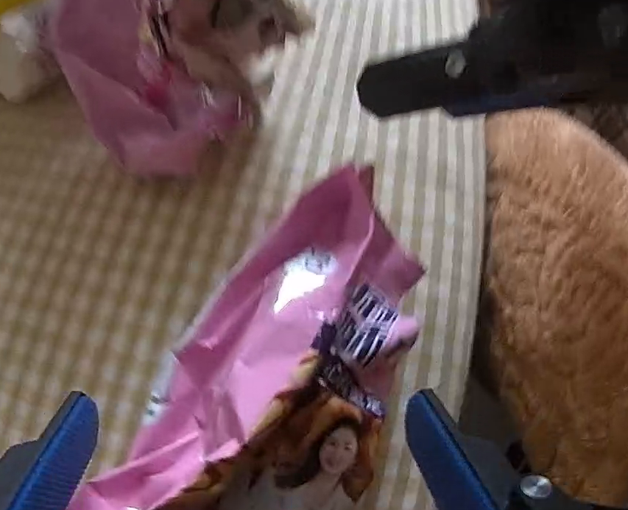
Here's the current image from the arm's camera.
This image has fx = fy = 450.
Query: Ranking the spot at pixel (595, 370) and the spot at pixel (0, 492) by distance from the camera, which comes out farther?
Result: the spot at pixel (595, 370)
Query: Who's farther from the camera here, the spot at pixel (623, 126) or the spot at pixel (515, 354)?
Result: the spot at pixel (623, 126)
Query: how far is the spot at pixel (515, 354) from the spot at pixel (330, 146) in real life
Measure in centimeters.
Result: 12.5 cm
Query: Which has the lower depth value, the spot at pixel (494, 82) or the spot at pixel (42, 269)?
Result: the spot at pixel (494, 82)
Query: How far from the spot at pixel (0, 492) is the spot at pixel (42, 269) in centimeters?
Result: 12.3 cm
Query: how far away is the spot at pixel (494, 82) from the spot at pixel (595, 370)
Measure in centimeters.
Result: 12.2 cm
